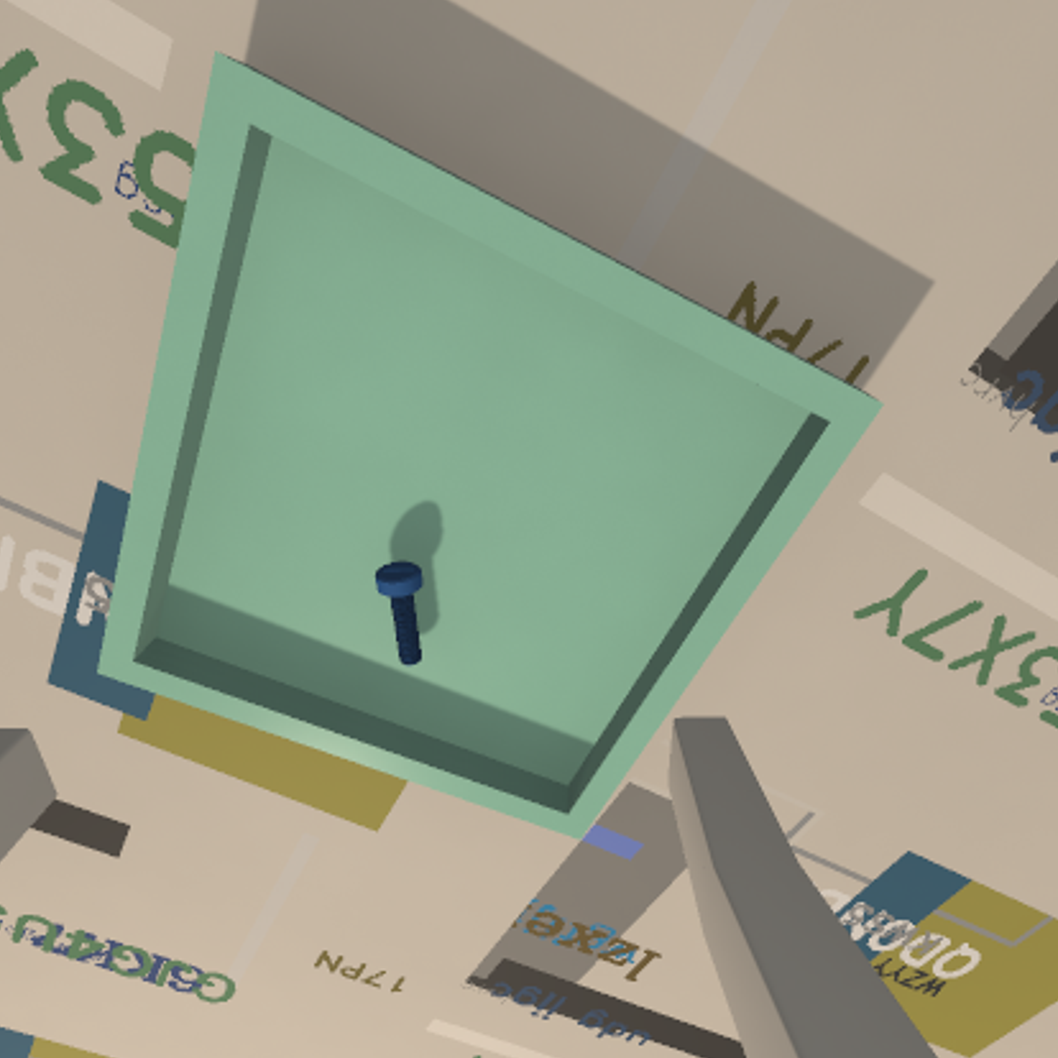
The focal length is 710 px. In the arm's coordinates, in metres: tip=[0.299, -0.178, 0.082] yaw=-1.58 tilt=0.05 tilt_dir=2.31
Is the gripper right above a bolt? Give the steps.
Bolt: pixel (405, 609)
Going straight down, the gripper lands at: (438, 544)
Error right in the picture ≈ -0.008 m
Error up in the picture ≈ -0.014 m
Picture right, in the arm's axes = (cos(yaw), sin(yaw)) = (cos(-1.58), sin(-1.58)) = (-0.009, -1.000)
Picture up, in the arm's axes = (-sin(yaw), cos(yaw)) = (1.000, -0.009)
Move = error right × picture right + error up × picture up = -0.008 × (-0.009, -1.000) + (-0.014) × (1.000, -0.009) = (-0.014, 0.008) m
Goal = tip + move = (0.299, -0.178) + (-0.014, 0.008) = (0.285, -0.170) m
Distance to move = √((-0.014)² + 0.008²) = 0.016 m
Lined up (within 0.02 m)? 0.016 < 0.02, so yes
